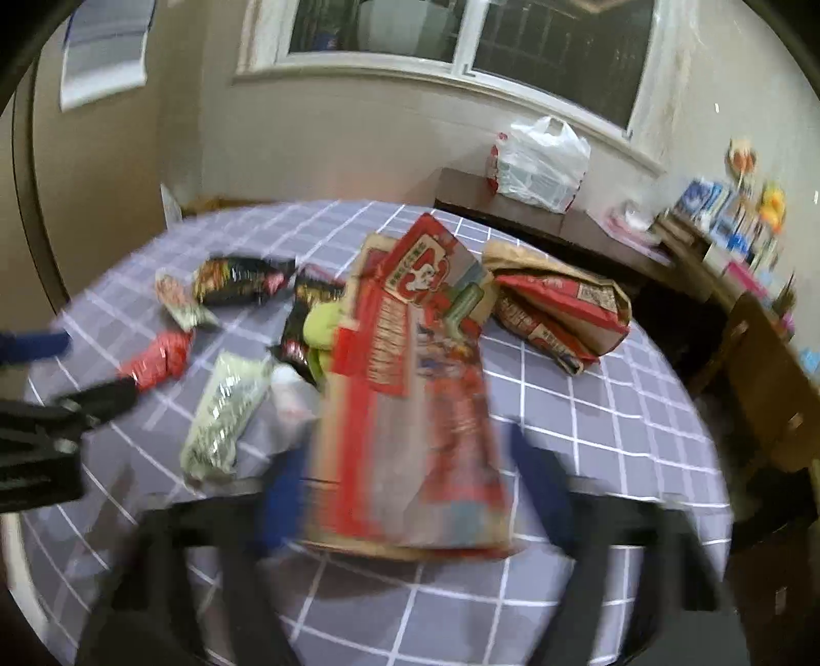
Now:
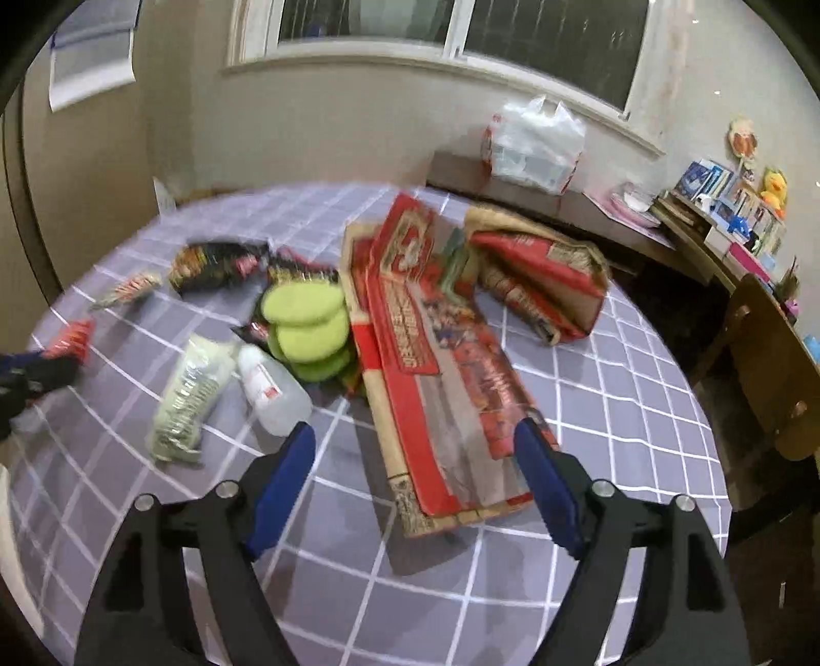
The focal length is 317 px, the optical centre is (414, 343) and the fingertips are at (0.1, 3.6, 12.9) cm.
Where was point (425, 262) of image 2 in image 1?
[435, 288]
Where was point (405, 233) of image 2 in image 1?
[420, 255]
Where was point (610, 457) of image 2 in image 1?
[620, 473]
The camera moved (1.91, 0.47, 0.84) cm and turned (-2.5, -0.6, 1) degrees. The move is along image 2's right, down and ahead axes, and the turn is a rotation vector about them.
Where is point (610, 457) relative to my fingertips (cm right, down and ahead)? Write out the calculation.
In image 1: (620, 473)
Lens distortion: too large to triangulate
Depth ≈ 14.6 cm
Right of the camera ≈ 11.1 cm
Down from the camera ≈ 6.5 cm
From the fingertips = (right, down, depth) - fingertips = (11.1, 6.5, 14.6) - (0.1, 3.6, 12.9) = (11.0, 2.9, 1.7) cm
Between the fingers? no
